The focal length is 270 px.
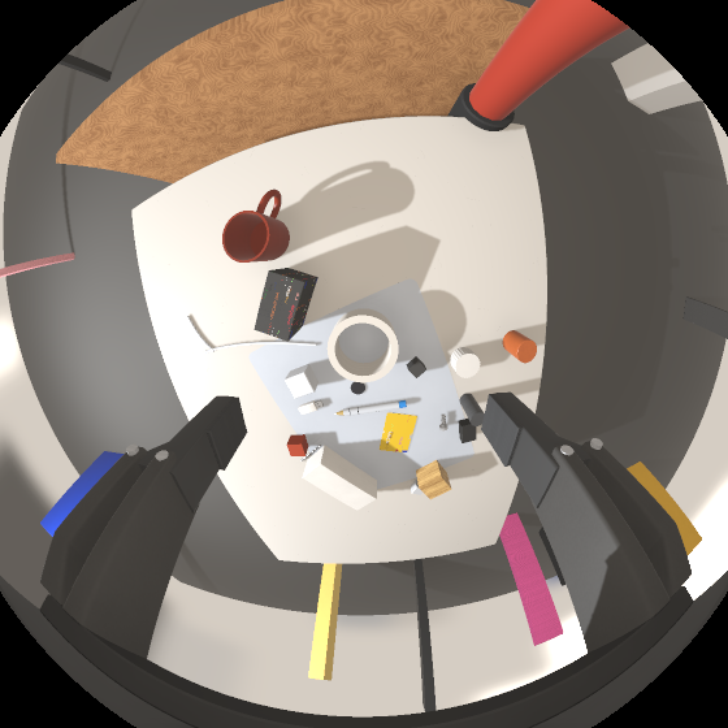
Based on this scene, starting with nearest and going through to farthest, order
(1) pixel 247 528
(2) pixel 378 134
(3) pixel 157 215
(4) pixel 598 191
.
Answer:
(2) pixel 378 134
(3) pixel 157 215
(4) pixel 598 191
(1) pixel 247 528

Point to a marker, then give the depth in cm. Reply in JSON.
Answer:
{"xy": [372, 408], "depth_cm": 43.6}

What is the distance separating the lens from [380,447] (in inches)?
18.95

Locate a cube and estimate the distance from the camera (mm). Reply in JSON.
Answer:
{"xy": [416, 367], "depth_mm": 396}

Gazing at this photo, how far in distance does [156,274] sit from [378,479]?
1.936 ft

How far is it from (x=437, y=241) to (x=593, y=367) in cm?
157.8

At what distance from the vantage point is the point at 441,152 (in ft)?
0.950

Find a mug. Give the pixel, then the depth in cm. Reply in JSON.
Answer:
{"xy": [252, 233], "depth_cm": 34.0}

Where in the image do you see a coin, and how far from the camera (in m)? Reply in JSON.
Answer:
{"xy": [358, 388], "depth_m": 0.433}

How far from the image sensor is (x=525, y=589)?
3.583 ft

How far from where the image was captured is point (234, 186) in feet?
1.026

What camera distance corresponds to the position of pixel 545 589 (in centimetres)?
102.9

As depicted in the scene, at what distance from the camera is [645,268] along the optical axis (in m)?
0.940

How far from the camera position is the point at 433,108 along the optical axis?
1.126ft

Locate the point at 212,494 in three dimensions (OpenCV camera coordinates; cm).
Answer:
(-120.8, 104.2, 171.8)

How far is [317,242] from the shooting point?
35.0 cm

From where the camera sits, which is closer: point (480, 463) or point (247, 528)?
point (480, 463)

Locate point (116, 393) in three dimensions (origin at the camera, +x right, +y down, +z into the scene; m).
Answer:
(-1.877, 0.222, 1.400)

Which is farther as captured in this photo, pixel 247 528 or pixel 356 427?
pixel 247 528

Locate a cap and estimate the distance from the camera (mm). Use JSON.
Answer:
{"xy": [464, 362], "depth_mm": 381}

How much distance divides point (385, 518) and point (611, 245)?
173.3cm

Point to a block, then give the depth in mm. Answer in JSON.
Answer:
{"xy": [302, 381], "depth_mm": 394}

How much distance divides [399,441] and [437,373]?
14.7 centimetres
